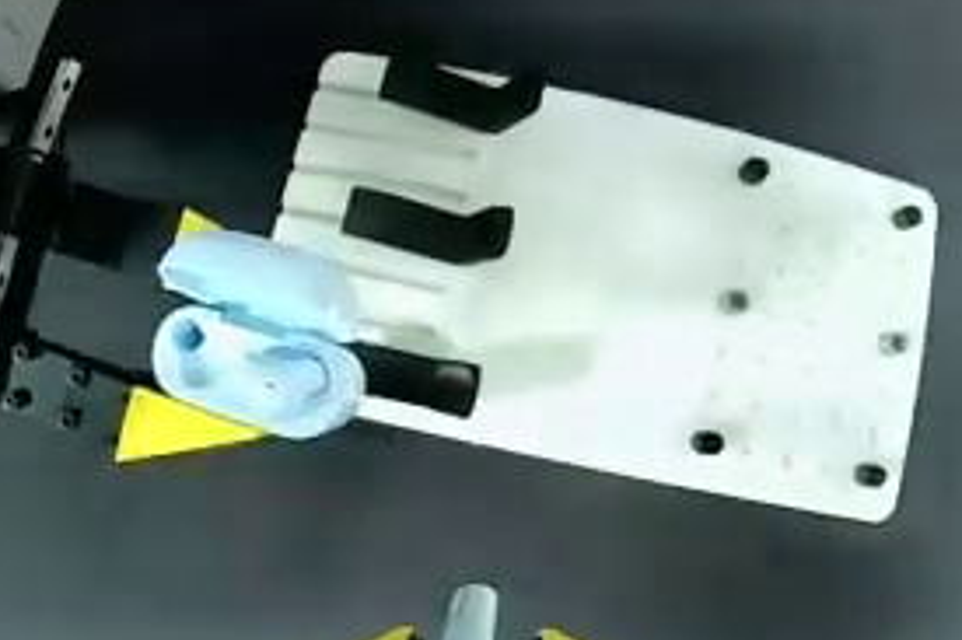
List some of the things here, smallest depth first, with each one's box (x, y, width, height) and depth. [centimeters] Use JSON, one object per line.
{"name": "yellow object", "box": [115, 210, 151, 255], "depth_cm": 17.0}
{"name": "white plastic board", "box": [273, 56, 665, 465], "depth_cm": 30.8}

